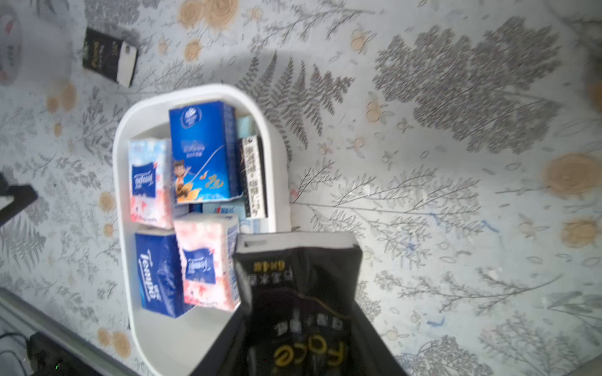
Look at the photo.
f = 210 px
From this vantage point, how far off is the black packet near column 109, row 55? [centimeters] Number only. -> 24.6
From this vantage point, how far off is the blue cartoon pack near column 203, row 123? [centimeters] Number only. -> 16.6
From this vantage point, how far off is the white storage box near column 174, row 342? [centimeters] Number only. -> 21.8
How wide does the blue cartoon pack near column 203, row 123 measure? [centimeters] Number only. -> 5.3
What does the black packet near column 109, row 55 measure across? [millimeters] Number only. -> 44
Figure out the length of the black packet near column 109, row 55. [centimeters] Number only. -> 6.3
